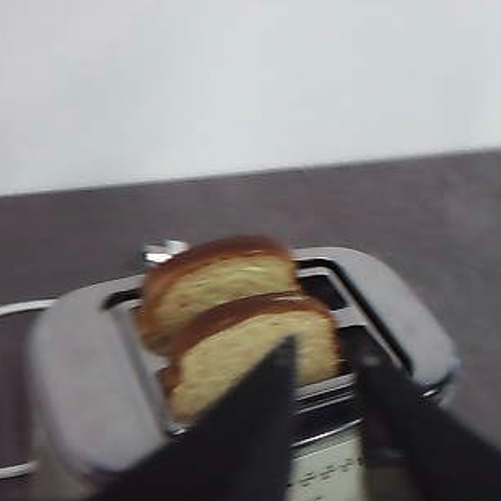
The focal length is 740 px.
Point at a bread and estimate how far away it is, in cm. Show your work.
Location: (228, 337)
Opposite edges: (161, 376), (332, 323)
Size in pixels = sqrt((332 - 161)**2 + (376 - 323)**2) = 179 px
Actual size ~ 9.4 cm
Depth = focal length * actual size / size in pixels = 740 * 9.4 / 179 = 38.9 cm
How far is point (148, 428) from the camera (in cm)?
38.0
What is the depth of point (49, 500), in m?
0.423
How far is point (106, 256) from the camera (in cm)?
75.3
